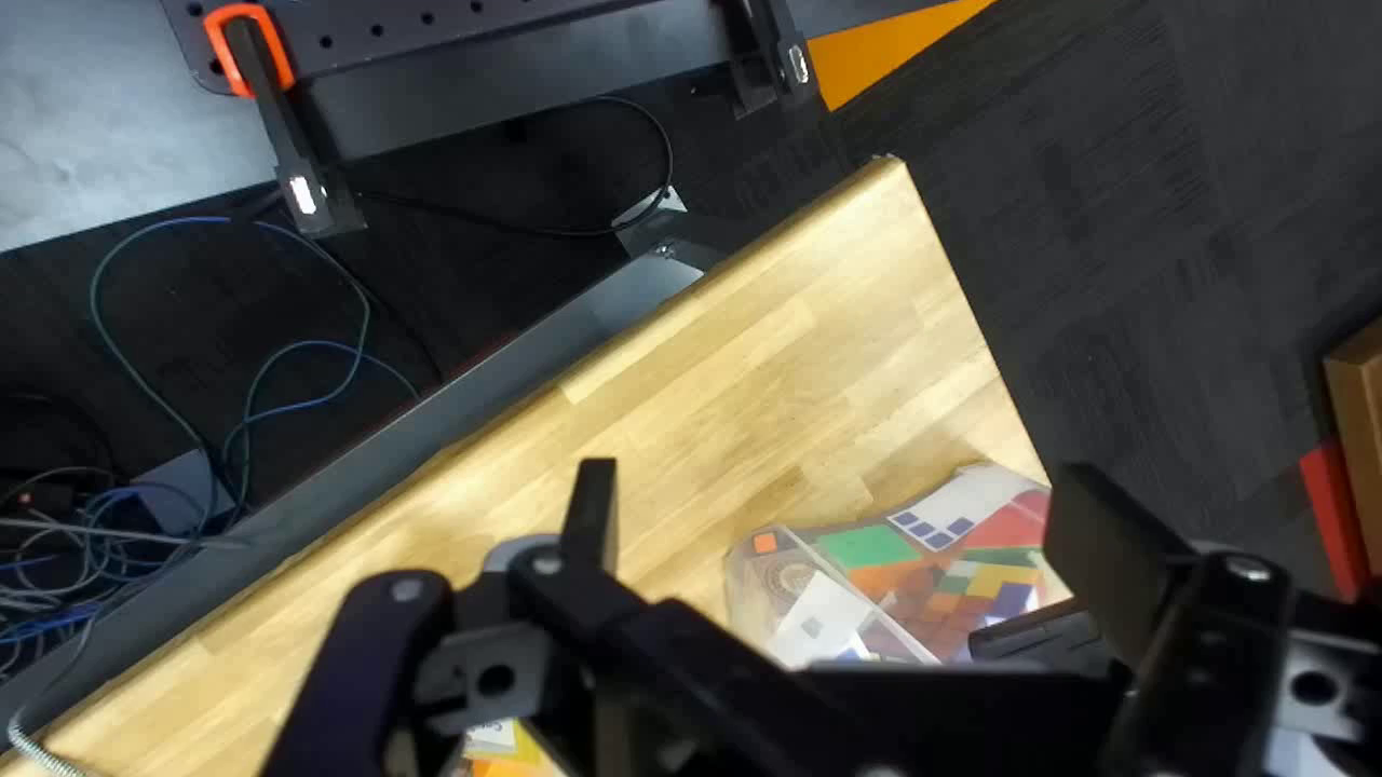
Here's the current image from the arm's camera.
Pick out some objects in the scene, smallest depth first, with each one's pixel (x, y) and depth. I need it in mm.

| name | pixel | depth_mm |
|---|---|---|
| orange black clamp | [247, 45] | 344 |
| clear plastic bag | [912, 582] | 487 |
| black cable | [253, 208] | 1065 |
| black cable | [69, 410] | 1071 |
| blue cable | [96, 506] | 1094 |

